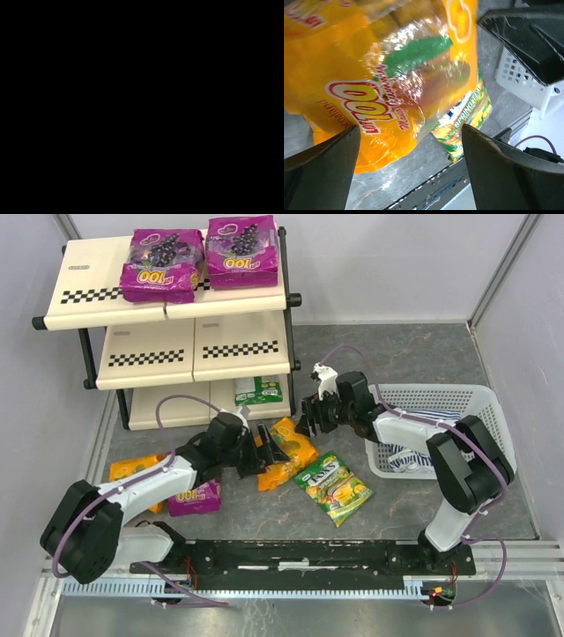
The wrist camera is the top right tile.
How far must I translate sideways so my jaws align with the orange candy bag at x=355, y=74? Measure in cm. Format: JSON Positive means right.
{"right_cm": -2.9}
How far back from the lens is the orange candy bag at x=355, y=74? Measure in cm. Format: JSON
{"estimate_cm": 10.5}
